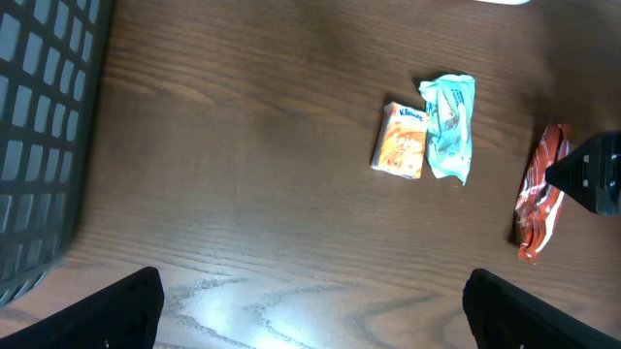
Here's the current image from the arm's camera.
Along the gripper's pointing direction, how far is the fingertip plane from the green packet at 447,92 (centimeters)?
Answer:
around 27.0 centimeters
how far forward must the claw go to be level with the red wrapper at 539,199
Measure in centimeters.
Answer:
around 25.0 centimeters
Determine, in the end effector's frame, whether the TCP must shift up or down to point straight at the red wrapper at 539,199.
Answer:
down
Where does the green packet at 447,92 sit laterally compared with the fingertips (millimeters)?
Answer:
right: 144 millimeters
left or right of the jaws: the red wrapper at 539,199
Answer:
right
